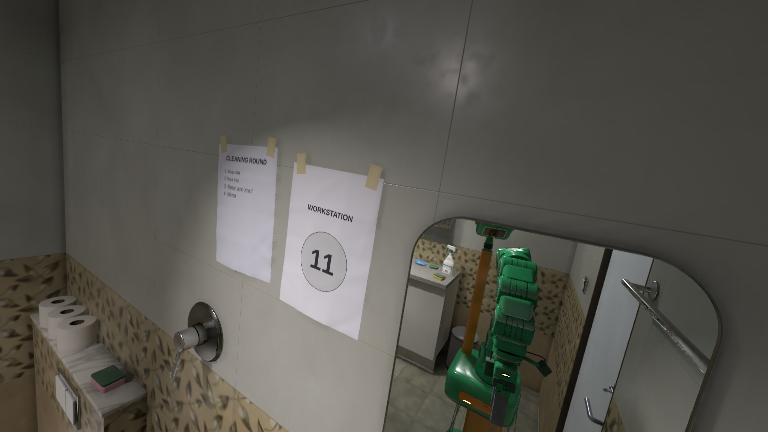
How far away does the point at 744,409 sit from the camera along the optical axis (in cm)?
27.9

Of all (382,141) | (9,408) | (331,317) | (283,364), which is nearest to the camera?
(382,141)

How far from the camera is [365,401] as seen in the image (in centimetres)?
51.3

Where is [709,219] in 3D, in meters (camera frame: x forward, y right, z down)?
(0.283, 0.329, 0.004)

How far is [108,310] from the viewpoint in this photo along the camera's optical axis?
112.4 centimetres

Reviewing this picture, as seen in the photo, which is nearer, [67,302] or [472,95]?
[472,95]

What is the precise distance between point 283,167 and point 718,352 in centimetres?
65.9

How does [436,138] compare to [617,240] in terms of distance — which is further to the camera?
[436,138]

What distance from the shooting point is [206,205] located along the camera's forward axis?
2.393ft

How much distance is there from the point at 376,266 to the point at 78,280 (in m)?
1.624

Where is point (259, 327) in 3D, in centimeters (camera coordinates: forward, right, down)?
(65.2, -29.1, 26.0)

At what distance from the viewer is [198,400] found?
813 mm

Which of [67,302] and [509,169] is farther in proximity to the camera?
[67,302]

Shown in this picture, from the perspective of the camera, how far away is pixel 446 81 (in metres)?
0.404

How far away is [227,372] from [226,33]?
83.5cm

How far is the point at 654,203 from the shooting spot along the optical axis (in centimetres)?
30.2

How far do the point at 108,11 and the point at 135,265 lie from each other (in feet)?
2.854

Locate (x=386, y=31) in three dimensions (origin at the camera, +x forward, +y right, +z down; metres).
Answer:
(0.446, 0.004, -0.294)

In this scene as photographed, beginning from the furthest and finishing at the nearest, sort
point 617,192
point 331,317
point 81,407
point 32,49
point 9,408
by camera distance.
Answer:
point 9,408
point 32,49
point 81,407
point 331,317
point 617,192

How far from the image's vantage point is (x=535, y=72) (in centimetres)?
34.9

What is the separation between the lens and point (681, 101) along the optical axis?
28.7 cm

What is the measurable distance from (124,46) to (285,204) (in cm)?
88.6

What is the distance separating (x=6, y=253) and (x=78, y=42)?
3.108 feet
